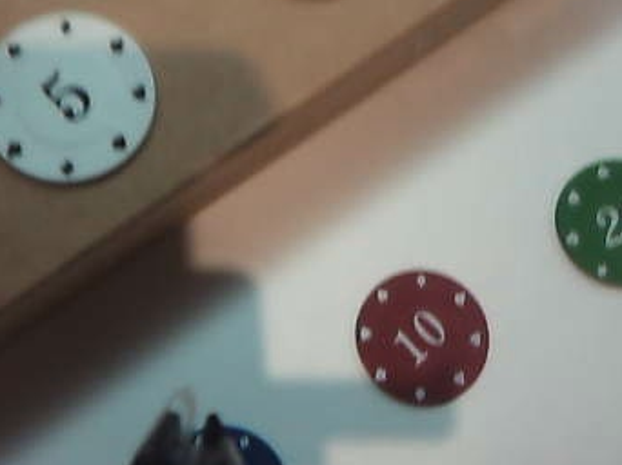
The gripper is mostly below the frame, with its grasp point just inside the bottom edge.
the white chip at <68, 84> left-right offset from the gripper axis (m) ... left by 0.036
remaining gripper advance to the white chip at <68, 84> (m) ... 0.098
